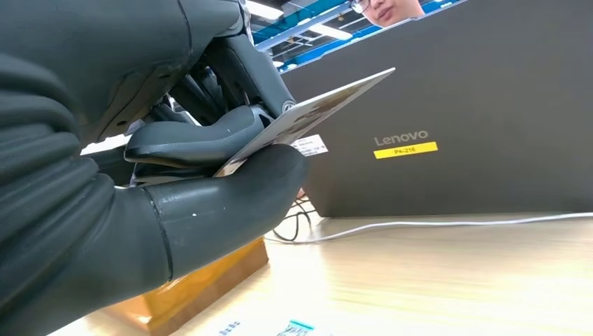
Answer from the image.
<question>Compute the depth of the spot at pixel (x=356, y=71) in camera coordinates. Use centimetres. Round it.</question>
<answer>About 32 centimetres.</answer>
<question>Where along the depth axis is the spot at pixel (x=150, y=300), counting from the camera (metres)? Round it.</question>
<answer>About 0.25 metres from the camera.</answer>
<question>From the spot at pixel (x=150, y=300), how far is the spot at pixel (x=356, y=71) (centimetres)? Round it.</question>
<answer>Roughly 29 centimetres.</answer>
